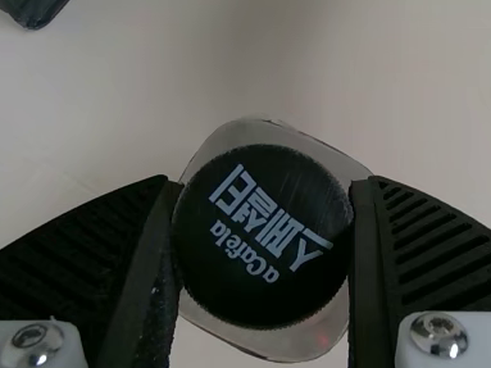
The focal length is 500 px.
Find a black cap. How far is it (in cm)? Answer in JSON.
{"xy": [264, 216], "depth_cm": 10.5}
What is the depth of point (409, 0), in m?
0.34
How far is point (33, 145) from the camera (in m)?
0.30
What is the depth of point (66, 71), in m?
0.32
